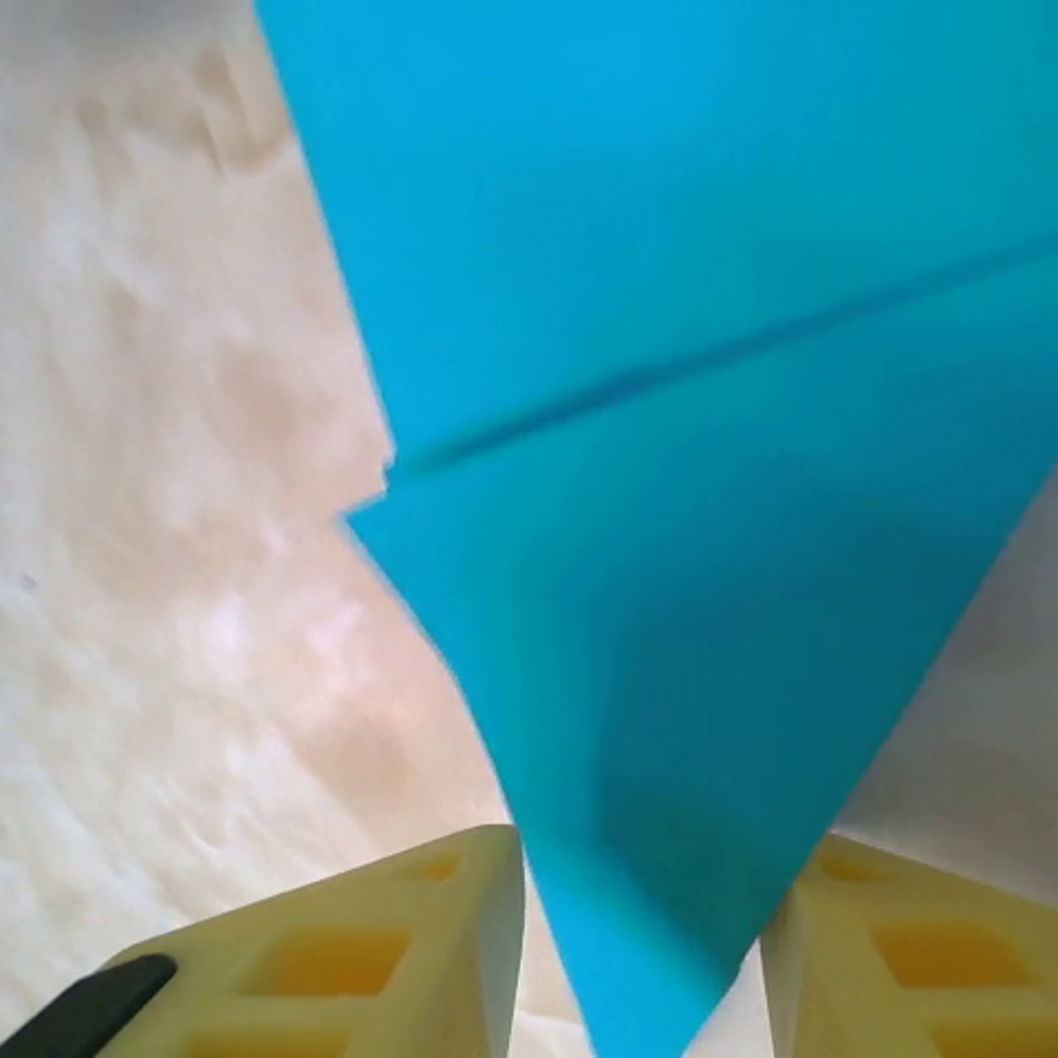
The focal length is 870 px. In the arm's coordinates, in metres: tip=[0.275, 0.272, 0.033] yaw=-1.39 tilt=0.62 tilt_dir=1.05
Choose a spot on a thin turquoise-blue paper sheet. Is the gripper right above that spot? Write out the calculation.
Thin turquoise-blue paper sheet: pixel (748, 296)
Spot straight below the gripper: (734, 790)
Error right in the image ~ 0.004 m
Error up in the image ~ 0.064 m
Image right, in the arm's axes = (cos(yaw), sin(yaw)) = (cos(-1.39), sin(-1.39)) = (0.180, -0.984)
Image up, in the arm's axes = (-sin(yaw), cos(yaw)) = (0.984, 0.180)
Move = error right * image right + error up * image up = 0.004 * (0.180, -0.984) + 0.064 * (0.984, 0.180) = (0.064, 0.008) m
Target = tip + move = (0.275, 0.272) + (0.064, 0.008) = (0.339, 0.280) m
Length of the move = sqrt(0.064**2 + 0.008**2) = 0.064 m
Lined up (within 0.02 m)? 0.064 >= 0.02, so no
